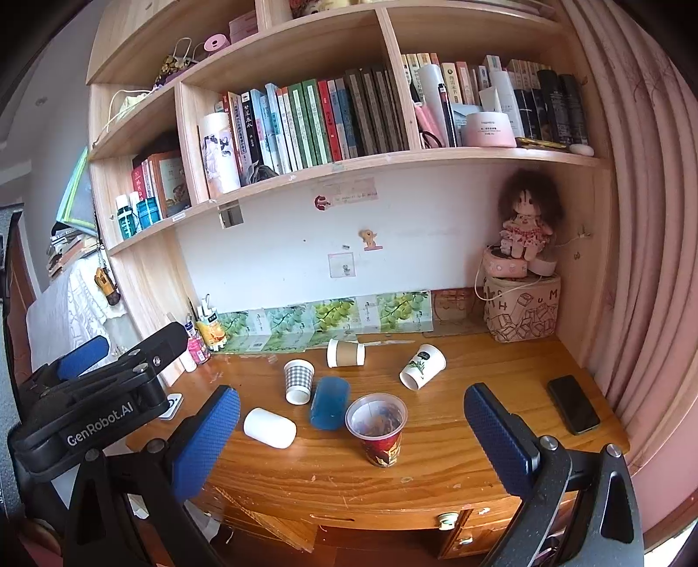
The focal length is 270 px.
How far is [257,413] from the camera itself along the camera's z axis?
0.47 meters

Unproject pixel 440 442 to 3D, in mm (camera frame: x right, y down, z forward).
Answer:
(153, 236, 414)

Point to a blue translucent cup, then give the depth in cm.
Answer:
(330, 402), 48.9 cm

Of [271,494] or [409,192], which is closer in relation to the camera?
[271,494]

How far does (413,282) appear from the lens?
735 mm

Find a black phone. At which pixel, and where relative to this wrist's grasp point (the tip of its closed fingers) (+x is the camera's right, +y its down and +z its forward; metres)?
(573,404), offset (0.429, 0.151, 0.241)

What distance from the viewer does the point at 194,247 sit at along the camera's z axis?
0.78 meters

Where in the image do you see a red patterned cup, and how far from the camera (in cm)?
(378,428), 41.6 cm

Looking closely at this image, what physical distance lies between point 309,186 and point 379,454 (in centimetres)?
63.3

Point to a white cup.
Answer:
(269, 428)

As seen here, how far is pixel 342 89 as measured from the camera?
410 millimetres

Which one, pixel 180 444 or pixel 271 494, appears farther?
pixel 271 494

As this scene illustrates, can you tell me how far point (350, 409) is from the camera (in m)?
0.39

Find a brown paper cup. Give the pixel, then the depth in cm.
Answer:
[346, 352], 63.5 cm

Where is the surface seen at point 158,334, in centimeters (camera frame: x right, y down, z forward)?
(-10.5, 1.4, 11.7)

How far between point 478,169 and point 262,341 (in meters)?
0.82

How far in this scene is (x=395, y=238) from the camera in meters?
0.69

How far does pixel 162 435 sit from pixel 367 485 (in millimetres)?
525

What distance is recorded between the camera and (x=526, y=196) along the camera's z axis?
0.49 metres

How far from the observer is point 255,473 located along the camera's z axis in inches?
15.95

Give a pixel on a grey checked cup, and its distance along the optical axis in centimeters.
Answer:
(298, 380), 55.5 centimeters

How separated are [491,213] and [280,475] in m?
0.77

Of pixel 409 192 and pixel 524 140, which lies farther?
pixel 409 192
